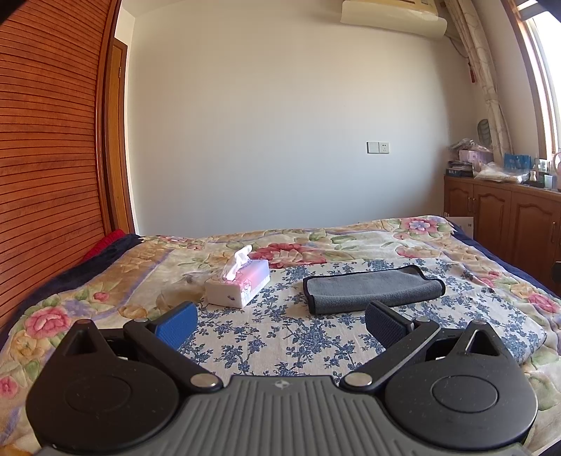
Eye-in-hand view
**Question:** From this vantage point, how far off is the pink-and-white tissue box located at x=240, y=284? Use feet. Reply in plain English.
**Answer:** The pink-and-white tissue box located at x=240, y=284 is at a depth of 1.6 feet.

**Question:** At what distance from the camera does the blue-flowered white cloth located at x=280, y=336 appear? Use feet. Reply in plain English.
**Answer:** The blue-flowered white cloth located at x=280, y=336 lies at roughly 1.3 feet from the camera.

**Question:** For the log: distance between the pink-and-white tissue box located at x=240, y=284 and the blue-flowered white cloth located at x=280, y=336? Use feet. Reply in plain English.
**Answer:** The blue-flowered white cloth located at x=280, y=336 lies at a distance from the pink-and-white tissue box located at x=240, y=284 of about 0.5 feet.

